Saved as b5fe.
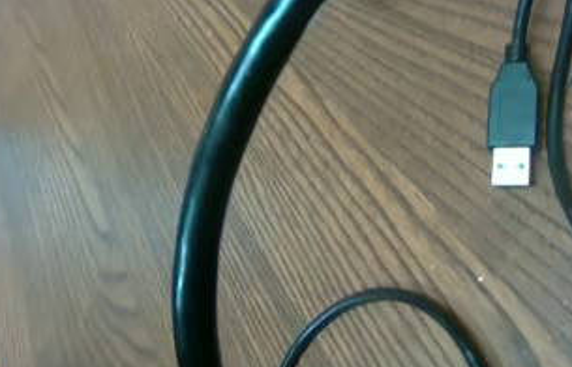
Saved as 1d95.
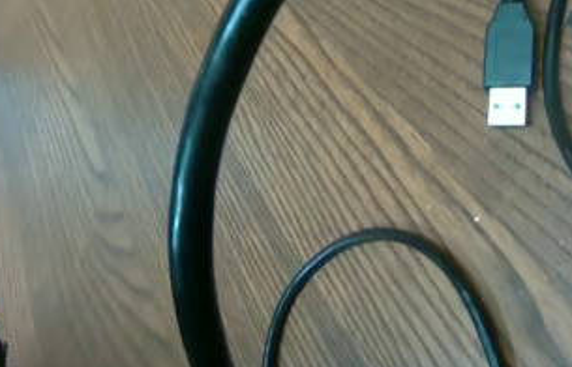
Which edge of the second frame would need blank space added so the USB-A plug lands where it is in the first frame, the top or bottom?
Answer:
top
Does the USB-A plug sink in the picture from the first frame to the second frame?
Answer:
no
